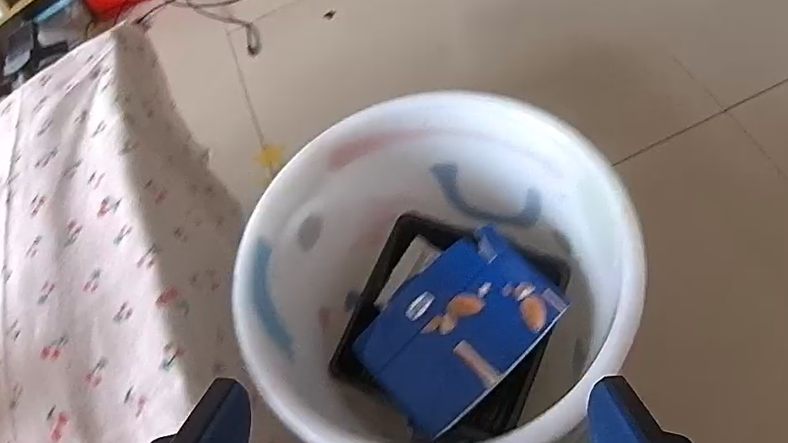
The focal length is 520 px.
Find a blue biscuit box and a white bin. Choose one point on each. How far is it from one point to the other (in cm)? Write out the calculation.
Blue biscuit box: at (461, 322), depth ≈ 27.1 cm
White bin: at (461, 158), depth ≈ 29.8 cm
Offset across the image ≈ 9.1 cm
Depth offset = 29.8 - 27.1 = 2.7 cm
Distance = √(offset across the image² + depth offset²) = √(9.1² + 2.7²) = 9.5 cm
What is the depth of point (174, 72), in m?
0.814
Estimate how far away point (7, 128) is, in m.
0.315
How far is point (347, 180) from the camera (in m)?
0.285
